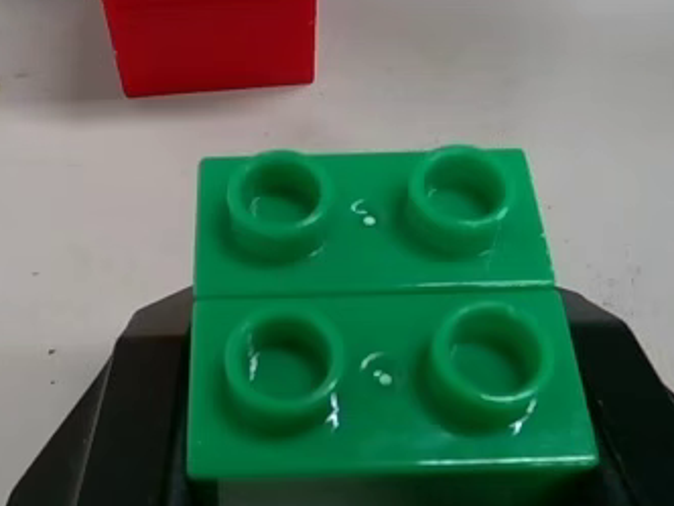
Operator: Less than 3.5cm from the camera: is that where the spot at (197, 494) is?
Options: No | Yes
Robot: No
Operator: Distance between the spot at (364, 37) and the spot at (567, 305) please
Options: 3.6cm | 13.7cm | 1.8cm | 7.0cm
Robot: 7.0cm
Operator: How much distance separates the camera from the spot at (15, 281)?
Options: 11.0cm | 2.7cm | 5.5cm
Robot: 11.0cm
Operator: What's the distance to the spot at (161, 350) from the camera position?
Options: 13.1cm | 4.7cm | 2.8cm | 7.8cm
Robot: 7.8cm
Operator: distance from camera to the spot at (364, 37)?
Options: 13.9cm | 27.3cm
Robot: 13.9cm
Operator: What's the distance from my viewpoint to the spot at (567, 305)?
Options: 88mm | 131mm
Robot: 88mm
